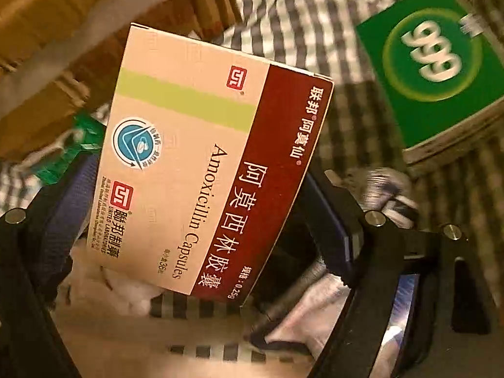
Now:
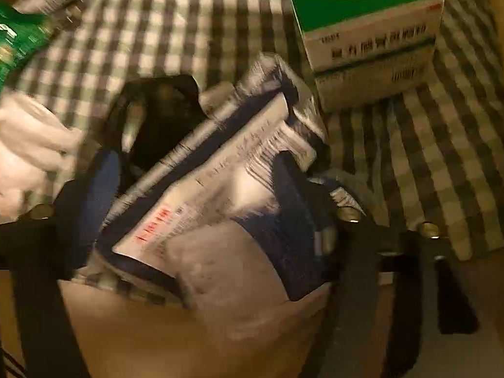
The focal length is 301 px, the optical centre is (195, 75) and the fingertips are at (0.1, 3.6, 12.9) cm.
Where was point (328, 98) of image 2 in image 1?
[416, 171]
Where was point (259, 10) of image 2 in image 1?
[343, 86]
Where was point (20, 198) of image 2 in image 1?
[149, 305]
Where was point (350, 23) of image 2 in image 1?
[443, 132]
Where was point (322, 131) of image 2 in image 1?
[414, 201]
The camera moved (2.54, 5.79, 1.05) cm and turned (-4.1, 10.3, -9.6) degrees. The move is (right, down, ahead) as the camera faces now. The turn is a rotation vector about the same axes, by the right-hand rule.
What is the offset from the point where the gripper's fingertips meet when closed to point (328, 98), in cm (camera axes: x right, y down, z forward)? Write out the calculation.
Same point in image 1: (416, 171)
Lens distortion: too large to triangulate
Depth: about 16.2 cm
Right of the camera: about 7.7 cm
Down from the camera: about 1.3 cm
Offset = (right, down, depth) - fingertips = (7.7, 1.3, 16.2) - (0.1, 3.6, 12.9) = (7.6, -2.3, 3.3) cm
Between the fingers? no
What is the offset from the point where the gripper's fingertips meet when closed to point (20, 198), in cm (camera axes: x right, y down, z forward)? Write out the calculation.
Same point in image 1: (149, 305)
Lens distortion: too large to triangulate
Depth: about 14.9 cm
Right of the camera: about -10.7 cm
Down from the camera: about 7.5 cm
Offset = (right, down, depth) - fingertips = (-10.7, 7.5, 14.9) - (0.1, 3.6, 12.9) = (-10.8, 3.9, 2.0) cm
Between the fingers? no
